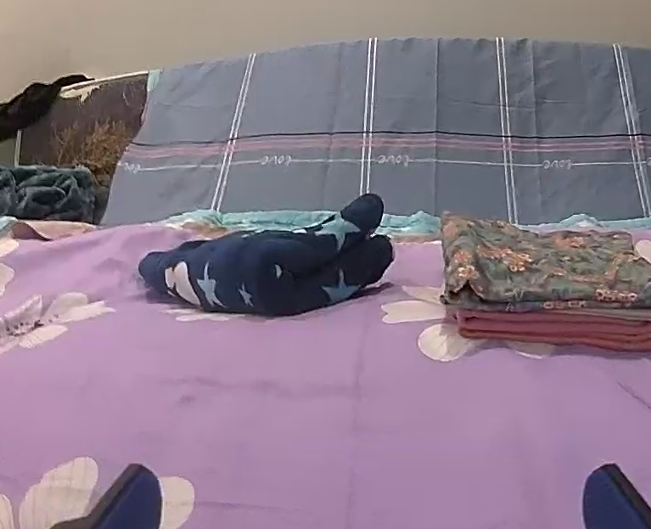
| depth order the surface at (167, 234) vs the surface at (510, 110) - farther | the surface at (510, 110) |
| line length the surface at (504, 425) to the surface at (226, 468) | 19 cm |
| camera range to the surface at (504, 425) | 34 cm |
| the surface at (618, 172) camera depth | 104 cm |
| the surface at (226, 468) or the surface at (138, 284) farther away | the surface at (138, 284) |
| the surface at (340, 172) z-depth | 111 cm |
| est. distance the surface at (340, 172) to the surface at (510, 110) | 42 cm |
